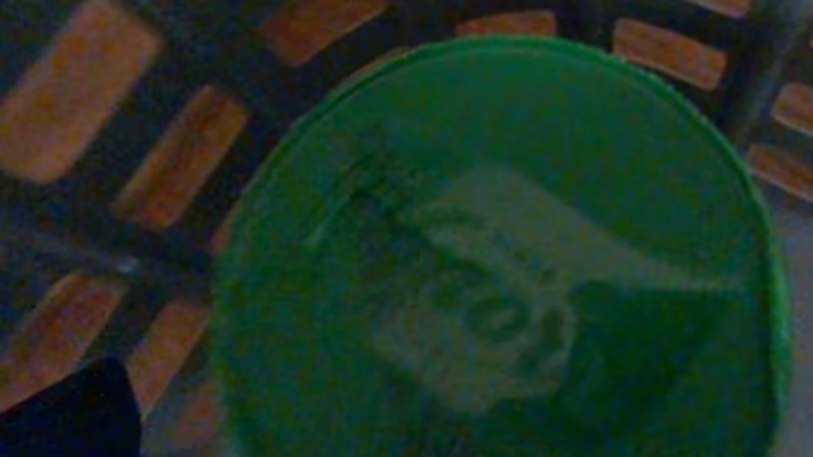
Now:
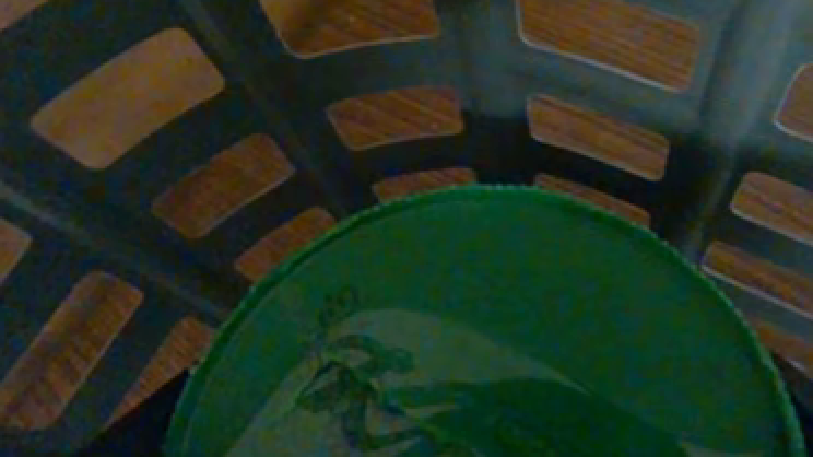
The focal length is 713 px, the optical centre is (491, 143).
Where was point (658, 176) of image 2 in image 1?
[742, 12]
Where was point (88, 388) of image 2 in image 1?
[202, 197]
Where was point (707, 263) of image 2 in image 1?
[778, 108]
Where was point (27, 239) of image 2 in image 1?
[154, 44]
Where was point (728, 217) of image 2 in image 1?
[808, 55]
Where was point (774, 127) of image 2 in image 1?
out of view
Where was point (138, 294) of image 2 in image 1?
[242, 116]
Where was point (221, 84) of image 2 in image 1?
out of view
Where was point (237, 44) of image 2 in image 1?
out of view
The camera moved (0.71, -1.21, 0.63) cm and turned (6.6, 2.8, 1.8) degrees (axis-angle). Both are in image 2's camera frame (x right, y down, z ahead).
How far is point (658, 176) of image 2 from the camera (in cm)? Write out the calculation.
In image 1: (742, 12)
Lens distortion: small
Without the rotation = (742, 12) rotated by (-6.6, -2.8, -1.8) degrees = (697, 90)
Disparity in y = 90 − 176 = -86 px
Pixels from centre = 90 − 143 = -53 px
Depth = (focal length × move down − pixels from centre × move ahead) ÷ disparity = (713 × (-1.21) − (-53) × 0.63) ÷ (-86) = (-862.73 − (-33.39)) ÷ (-86) = -829.34 ÷ (-86) = 9.6 cm
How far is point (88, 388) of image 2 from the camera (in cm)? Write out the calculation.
In image 1: (202, 197)
Lens distortion: small
Without the rotation = (202, 197) rotated by (-6.6, -2.8, -1.8) degrees = (159, 293)
Disparity in y = 293 − 388 = -95 px
Pixels from centre = 293 − 143 = 150 px
Depth = (focal length × move down − pixels from centre × move ahead) ÷ disparity = (713 × (-1.21) − 150 × 0.63) ÷ (-95) = (-862.73 − 94.5) ÷ (-95) = -957.23 ÷ (-95) = 10.1 cm
